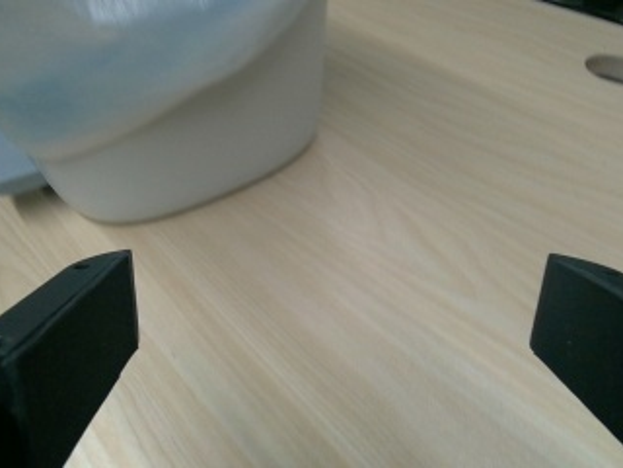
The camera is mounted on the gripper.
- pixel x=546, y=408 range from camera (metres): 0.182
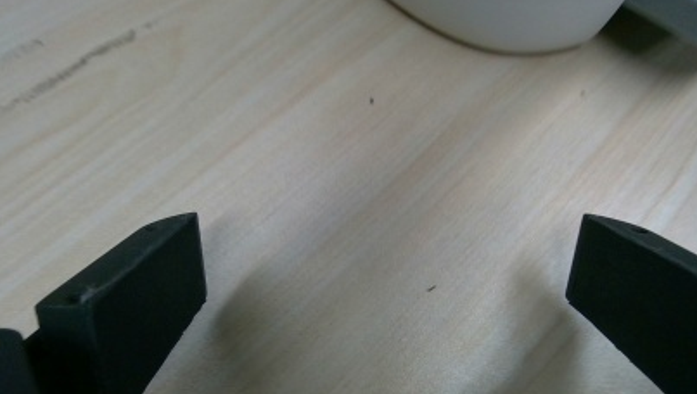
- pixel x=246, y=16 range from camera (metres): 0.152
